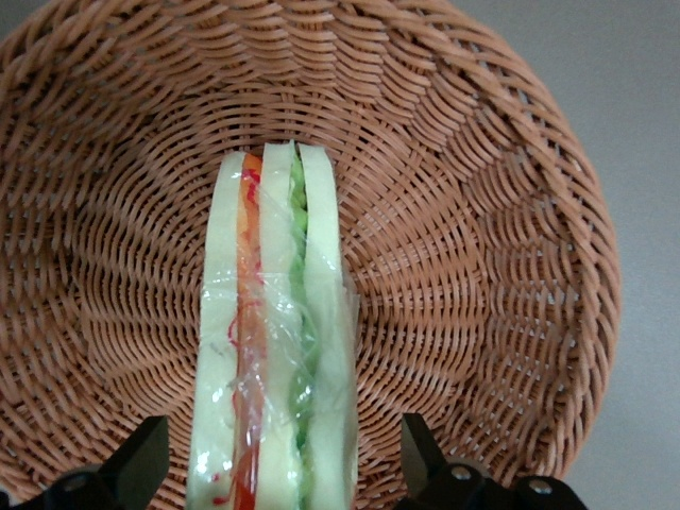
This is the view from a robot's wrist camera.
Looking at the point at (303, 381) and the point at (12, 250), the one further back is the point at (12, 250).
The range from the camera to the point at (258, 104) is 19.1 cm.
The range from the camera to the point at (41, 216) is 19.3 cm.
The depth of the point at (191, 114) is 19.2 cm.
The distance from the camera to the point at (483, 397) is 21.0 cm.
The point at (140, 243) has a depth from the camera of 20.8 cm.
